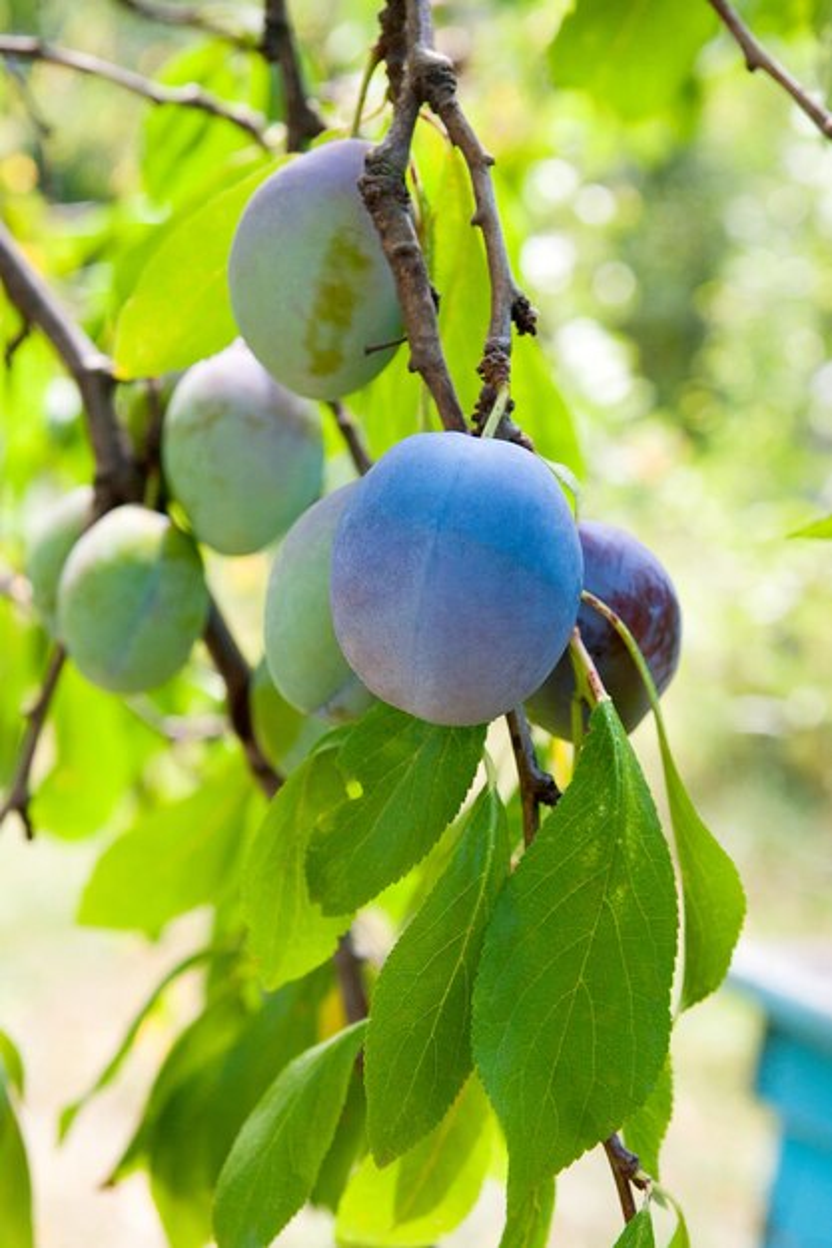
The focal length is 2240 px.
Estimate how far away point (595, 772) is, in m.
0.349
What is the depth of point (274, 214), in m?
0.412
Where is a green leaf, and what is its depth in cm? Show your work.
Pixel: (581, 965)
Edges: (537, 1181), (609, 702)
Size in the image = sqrt((609 - 537)**2 + (1181 - 702)**2) = 484 px
Real size ~ 7.4 cm
Depth = focal length * real size / size in the image = 2240 * 7.4 / 484 = 34.2 cm
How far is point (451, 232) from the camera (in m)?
0.429
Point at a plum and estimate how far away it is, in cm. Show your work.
Pixel: (455, 577)
Edges: (443, 722), (467, 435)
Size in the image = sqrt((467 - 443)**2 + (722 - 435)**2) = 288 px
Real size ~ 4.3 cm
Depth = focal length * real size / size in the image = 2240 * 4.3 / 288 = 33.4 cm
